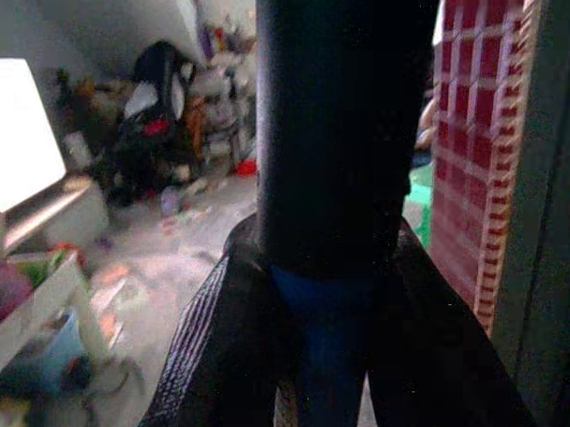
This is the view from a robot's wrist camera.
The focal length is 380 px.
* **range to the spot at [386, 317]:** 6.5 cm.
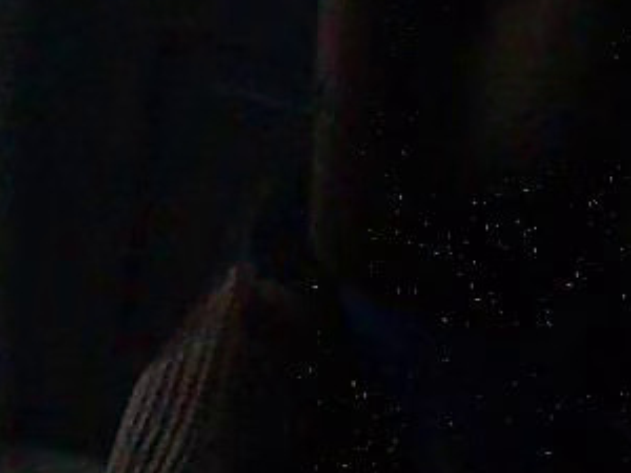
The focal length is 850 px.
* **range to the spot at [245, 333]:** 6.3 cm.
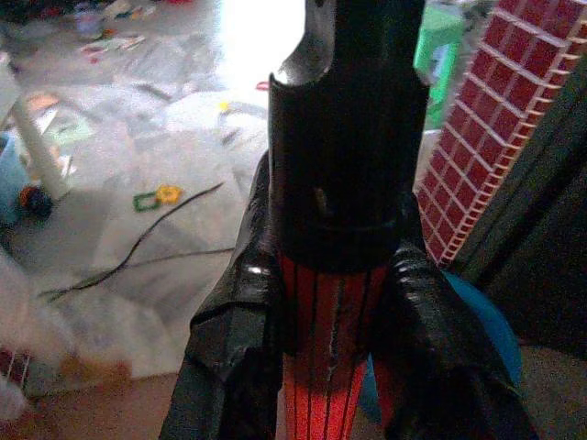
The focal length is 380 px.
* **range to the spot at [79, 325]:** 84.4 cm.
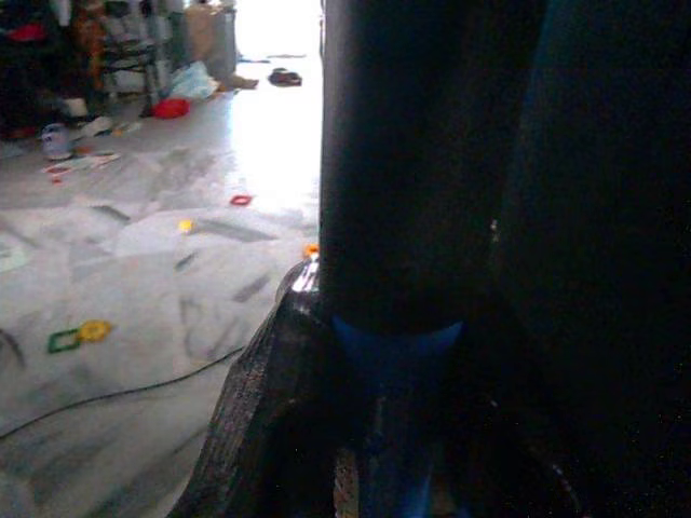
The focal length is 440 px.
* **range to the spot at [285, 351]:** 6.2 cm.
